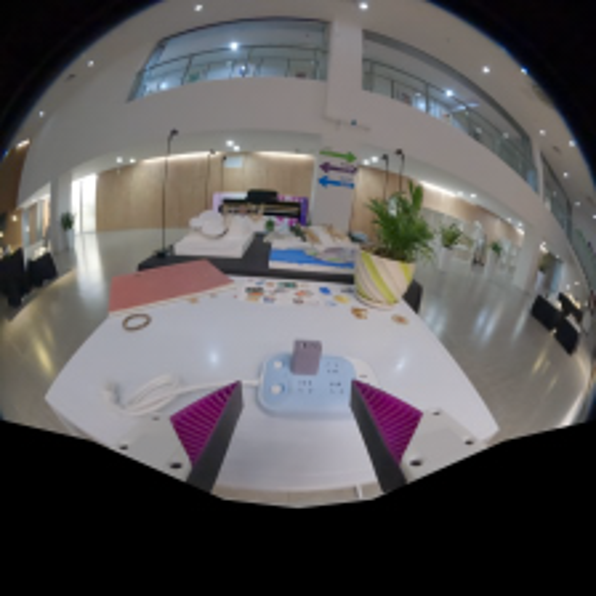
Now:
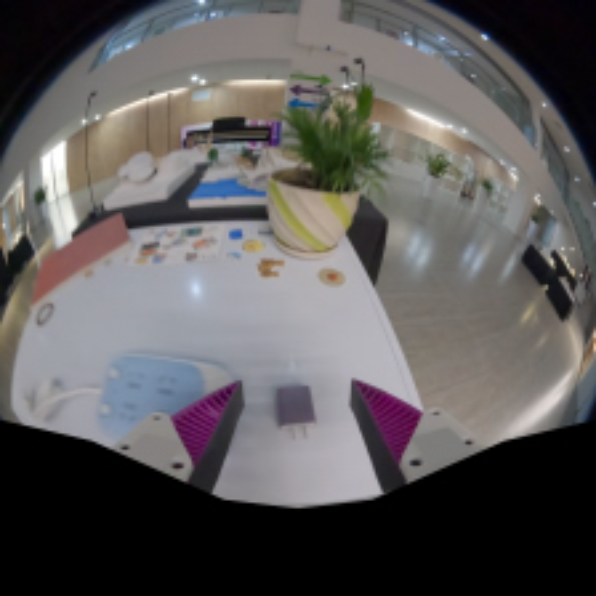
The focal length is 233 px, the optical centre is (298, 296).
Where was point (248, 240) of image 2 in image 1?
[336, 295]
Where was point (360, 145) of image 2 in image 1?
[420, 229]
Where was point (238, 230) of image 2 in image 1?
[325, 287]
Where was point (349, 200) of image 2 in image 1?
[412, 268]
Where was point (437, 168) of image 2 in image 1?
[450, 240]
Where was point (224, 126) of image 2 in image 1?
[259, 198]
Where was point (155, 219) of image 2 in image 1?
[239, 272]
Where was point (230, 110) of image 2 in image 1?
[260, 182]
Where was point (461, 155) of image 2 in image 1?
[471, 222]
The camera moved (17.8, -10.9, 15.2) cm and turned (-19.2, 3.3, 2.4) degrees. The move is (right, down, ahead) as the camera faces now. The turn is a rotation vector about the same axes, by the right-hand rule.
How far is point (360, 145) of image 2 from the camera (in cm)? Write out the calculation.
In image 1: (420, 229)
Lens distortion: too large to triangulate
Depth by eye ≈ 30.0 cm
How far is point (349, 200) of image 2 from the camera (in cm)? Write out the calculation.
In image 1: (412, 268)
Lens distortion: too large to triangulate
Depth by eye ≈ 37.1 cm
